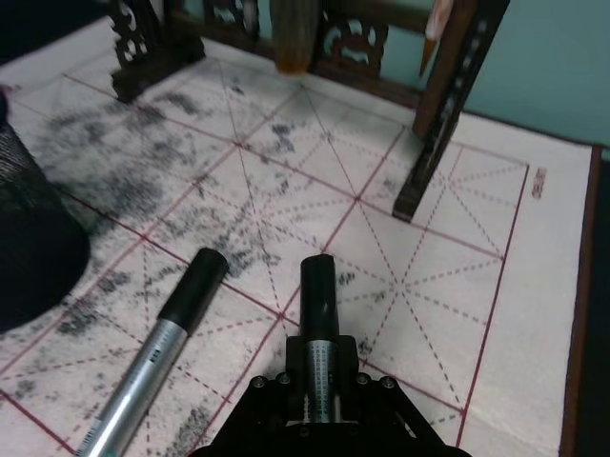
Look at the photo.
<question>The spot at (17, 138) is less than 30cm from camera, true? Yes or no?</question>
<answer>Yes.</answer>
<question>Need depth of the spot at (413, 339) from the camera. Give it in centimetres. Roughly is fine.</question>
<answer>20cm or so.</answer>
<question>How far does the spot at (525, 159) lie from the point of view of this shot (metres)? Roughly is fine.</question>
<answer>About 0.28m.</answer>
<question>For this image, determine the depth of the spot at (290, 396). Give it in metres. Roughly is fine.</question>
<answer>The depth is 0.14m.</answer>
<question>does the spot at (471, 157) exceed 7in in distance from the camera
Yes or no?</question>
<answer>Yes.</answer>
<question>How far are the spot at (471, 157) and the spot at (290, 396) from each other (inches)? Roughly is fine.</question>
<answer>My estimate is 9in.</answer>
